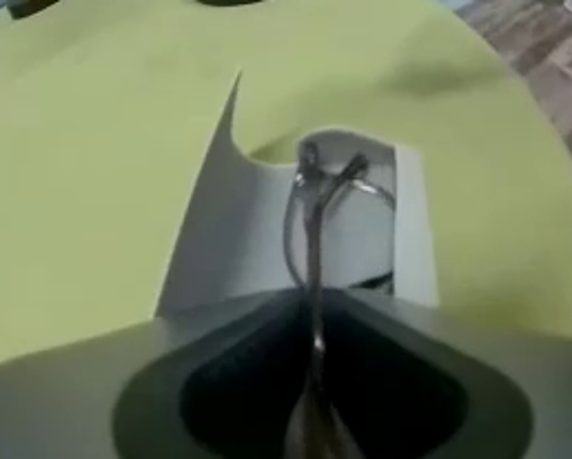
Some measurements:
The camera is separated from the case near 251,222 by 155 mm.
Of the spot at 442,227 and the spot at 25,3, the lower depth value goes to the spot at 442,227.
The photo places the spot at 504,202 at a depth of 147 mm.
The camera depth at the spot at 488,1 is 1560 mm.
Of the spot at 320,72 and the spot at 448,249, nearest the camera position is the spot at 448,249.
Along the camera's viewing axis, the spot at 240,264 is 153 mm out.
A straight line from the case near 251,222 to the spot at 25,3 would be 573 mm long.
